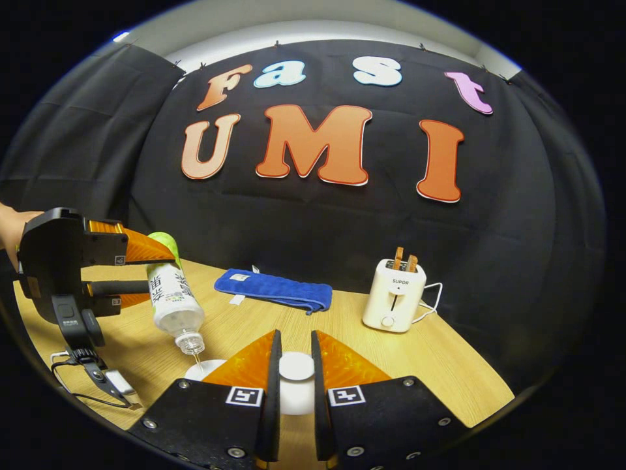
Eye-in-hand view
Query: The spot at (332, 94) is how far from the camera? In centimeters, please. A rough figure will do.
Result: 54 cm
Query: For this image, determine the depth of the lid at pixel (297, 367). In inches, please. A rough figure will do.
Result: 4 in
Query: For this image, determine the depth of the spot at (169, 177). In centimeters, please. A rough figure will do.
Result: 68 cm
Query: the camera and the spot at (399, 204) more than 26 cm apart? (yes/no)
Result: yes
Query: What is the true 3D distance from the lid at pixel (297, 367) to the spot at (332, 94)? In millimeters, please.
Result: 761 mm
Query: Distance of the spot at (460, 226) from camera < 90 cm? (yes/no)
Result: yes
